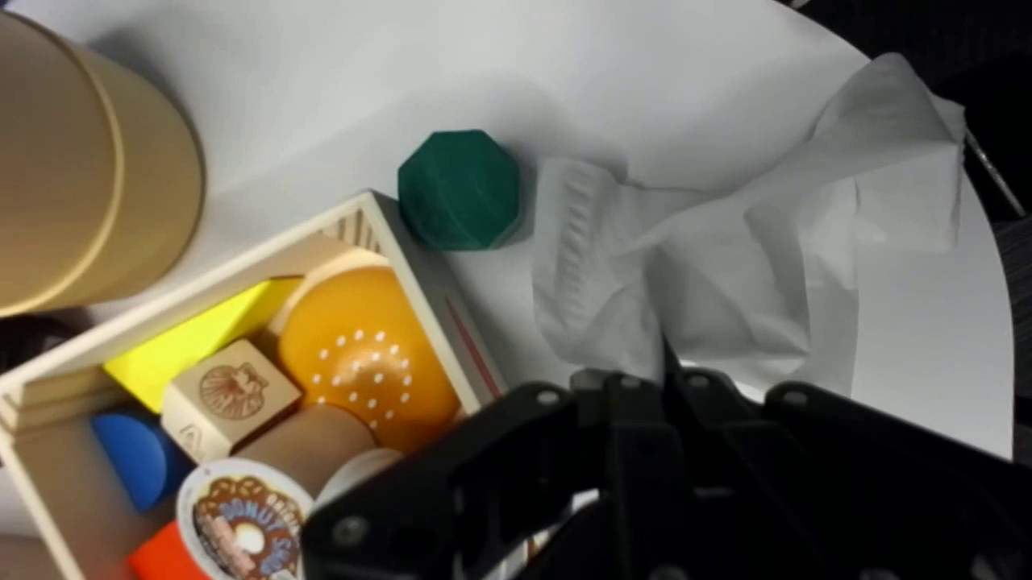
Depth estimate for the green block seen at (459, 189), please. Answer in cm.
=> 17 cm.
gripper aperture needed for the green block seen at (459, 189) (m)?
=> 0.04 m.
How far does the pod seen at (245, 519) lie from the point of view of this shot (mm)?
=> 164 mm.
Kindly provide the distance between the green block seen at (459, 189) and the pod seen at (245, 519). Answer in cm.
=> 11 cm.
